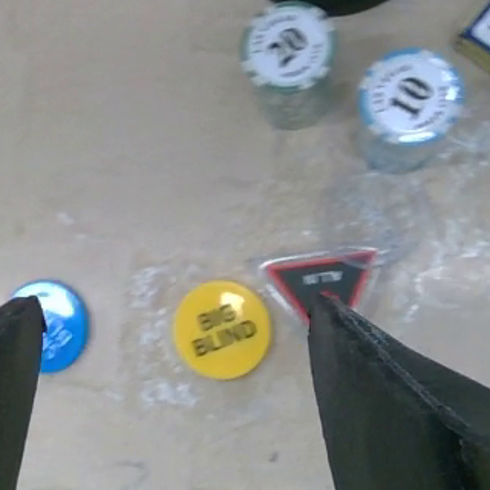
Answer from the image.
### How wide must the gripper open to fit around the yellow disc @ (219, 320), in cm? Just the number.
4.9

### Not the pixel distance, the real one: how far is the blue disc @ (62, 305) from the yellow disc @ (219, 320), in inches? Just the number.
3.4

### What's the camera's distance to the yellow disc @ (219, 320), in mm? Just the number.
339

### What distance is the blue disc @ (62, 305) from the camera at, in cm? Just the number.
35.9

